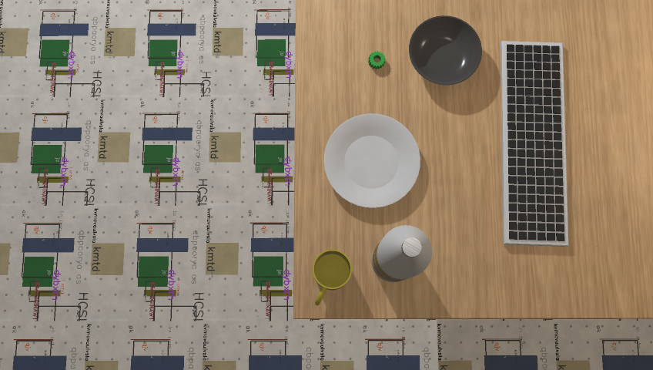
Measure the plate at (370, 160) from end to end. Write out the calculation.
Physical size ≈ 19.6 cm
Endpoints: (324, 160), (420, 160)
Size in pixels = 420 − 324 = 96 px
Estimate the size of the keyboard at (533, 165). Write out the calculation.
Physical size ≈ 43.3 cm
Endpoints: (532, 42), (535, 245)
Size in pixels = √((535 − 532)² + (245 − 42)²) = 203 px
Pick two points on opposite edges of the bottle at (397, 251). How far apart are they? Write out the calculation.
Physical size ≈ 8.4 cm
Endpoints: (383, 237), (419, 273)
Size in pixels = √((419 − 383)² + (273 − 237)²) = 51 px
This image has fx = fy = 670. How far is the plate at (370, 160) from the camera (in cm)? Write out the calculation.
Distance = focal length × physical size / size in pixels = 670 × 19.6 / 96 = 136.8 cm
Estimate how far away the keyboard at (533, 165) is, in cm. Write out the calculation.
Distance = focal length × physical size / size in pixels = 670 × 43.3 / 203 = 142.9 cm
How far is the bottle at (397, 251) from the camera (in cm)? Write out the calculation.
Distance = focal length × physical size / size in pixels = 670 × 8.4 / 51 = 110.4 cm
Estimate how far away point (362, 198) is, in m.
1.364
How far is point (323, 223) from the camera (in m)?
1.370
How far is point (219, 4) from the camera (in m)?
2.240
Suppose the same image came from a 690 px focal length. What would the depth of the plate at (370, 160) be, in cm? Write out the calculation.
Distance = focal length × physical size / size in pixels = 690 × 19.6 / 96 = 140.9 cm
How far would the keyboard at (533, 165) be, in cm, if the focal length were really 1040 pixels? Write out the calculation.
Distance = focal length × physical size / size in pixels = 1040 × 43.3 / 203 = 221.8 cm
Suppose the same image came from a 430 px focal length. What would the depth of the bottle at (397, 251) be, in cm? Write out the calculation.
Distance = focal length × physical size / size in pixels = 430 × 8.4 / 51 = 70.8 cm
